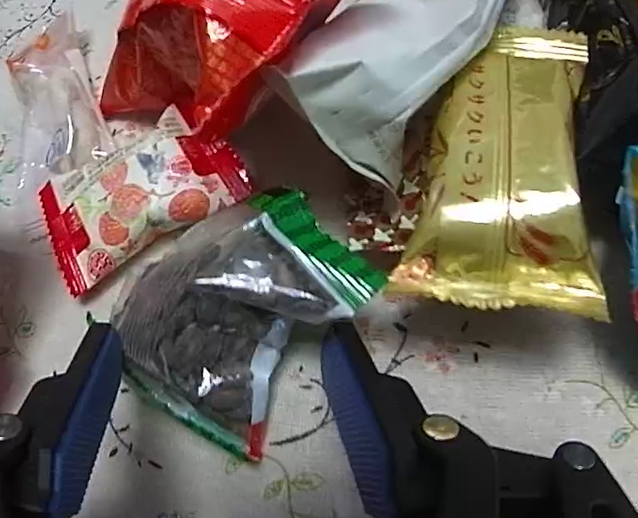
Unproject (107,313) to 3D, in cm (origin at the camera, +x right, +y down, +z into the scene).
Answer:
(-6.2, 1.7, 13.6)

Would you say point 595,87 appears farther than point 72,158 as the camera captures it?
No

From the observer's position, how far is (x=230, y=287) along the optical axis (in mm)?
104

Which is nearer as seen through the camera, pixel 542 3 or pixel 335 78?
pixel 335 78

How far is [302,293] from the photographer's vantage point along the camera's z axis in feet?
0.34

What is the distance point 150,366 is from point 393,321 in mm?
61

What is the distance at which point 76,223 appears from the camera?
138 mm

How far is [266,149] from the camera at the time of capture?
147 mm

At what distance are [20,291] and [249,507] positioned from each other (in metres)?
0.10

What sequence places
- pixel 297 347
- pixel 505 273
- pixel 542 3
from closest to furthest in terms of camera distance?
1. pixel 505 273
2. pixel 297 347
3. pixel 542 3

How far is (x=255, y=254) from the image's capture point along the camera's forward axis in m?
0.11

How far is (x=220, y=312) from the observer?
0.352 feet

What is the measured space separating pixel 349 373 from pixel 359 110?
0.172 ft

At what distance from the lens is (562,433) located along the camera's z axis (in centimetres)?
11.0

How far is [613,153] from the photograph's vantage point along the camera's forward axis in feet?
0.34

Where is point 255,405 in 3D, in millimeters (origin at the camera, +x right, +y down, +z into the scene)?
(-14, 34, 109)

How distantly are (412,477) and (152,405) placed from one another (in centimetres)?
8.0

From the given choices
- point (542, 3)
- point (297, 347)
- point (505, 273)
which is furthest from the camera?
point (542, 3)

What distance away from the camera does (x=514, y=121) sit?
96 mm

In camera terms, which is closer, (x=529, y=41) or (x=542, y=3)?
(x=529, y=41)

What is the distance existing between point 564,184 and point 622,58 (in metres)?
0.05

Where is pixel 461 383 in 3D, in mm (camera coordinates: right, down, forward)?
(37, 32, 119)

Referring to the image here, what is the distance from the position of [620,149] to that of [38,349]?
0.17 m
